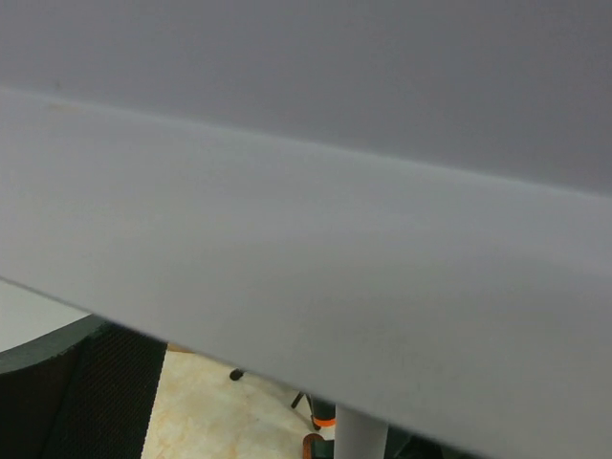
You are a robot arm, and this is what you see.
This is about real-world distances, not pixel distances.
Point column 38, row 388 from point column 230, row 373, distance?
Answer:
approximately 656 millimetres
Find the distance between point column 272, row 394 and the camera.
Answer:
approximately 644 millimetres
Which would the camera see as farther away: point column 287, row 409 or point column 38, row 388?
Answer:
point column 287, row 409
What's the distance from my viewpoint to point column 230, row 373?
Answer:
approximately 681 millimetres
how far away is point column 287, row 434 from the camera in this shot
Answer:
approximately 580 millimetres
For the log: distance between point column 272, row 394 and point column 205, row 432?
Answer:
approximately 115 millimetres
